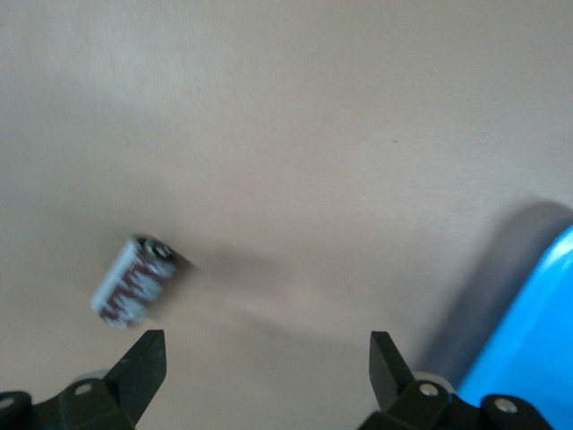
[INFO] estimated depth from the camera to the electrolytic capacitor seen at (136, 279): 7.5 inches
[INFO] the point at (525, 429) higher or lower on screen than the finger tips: lower
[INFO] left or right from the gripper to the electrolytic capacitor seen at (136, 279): left
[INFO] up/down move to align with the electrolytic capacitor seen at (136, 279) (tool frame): up 1.0 inches
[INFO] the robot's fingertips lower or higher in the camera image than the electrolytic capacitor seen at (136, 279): lower
